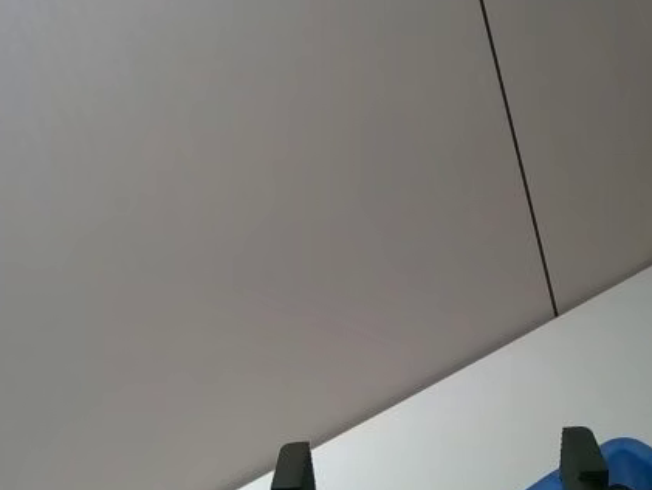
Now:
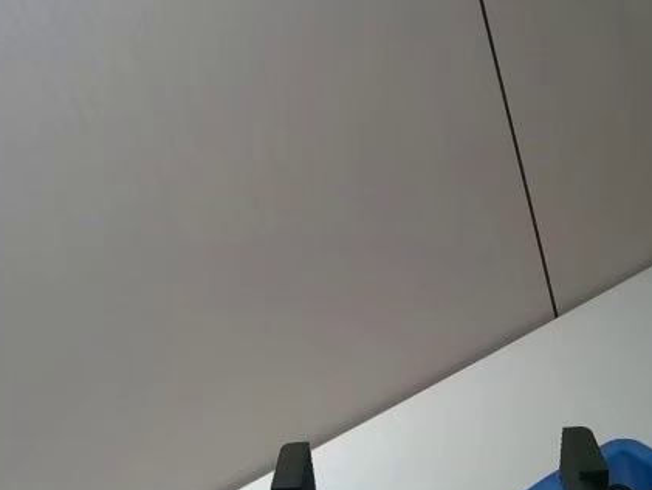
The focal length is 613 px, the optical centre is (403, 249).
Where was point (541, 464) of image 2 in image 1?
[540, 463]
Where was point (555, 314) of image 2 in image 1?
[555, 313]
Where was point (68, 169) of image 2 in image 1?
[67, 168]
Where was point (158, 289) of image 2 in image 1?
[157, 288]
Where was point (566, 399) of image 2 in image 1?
[564, 397]
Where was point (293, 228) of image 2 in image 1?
[292, 227]
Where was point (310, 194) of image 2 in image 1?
[309, 193]
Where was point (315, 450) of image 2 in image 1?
[315, 450]
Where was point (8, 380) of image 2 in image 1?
[6, 380]
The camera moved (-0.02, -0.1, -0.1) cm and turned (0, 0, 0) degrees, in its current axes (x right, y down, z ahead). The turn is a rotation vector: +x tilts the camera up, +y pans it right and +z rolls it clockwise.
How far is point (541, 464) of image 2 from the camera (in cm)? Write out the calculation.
Same point in image 1: (540, 463)
Lens distortion: small
Without the rotation = (540, 463) rotated by (0, 0, 0) degrees = (540, 463)
Disparity in x = 540 - 541 = -1 px, too small to triangulate
Depth ≈ 44.9 cm
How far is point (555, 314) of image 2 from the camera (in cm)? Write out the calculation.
Same point in image 1: (555, 313)
Lens distortion: small
Without the rotation = (555, 313) rotated by (0, 0, 0) degrees = (555, 313)
Disparity in y = 313 - 314 = -1 px, too small to triangulate
Depth ≈ 66.0 cm
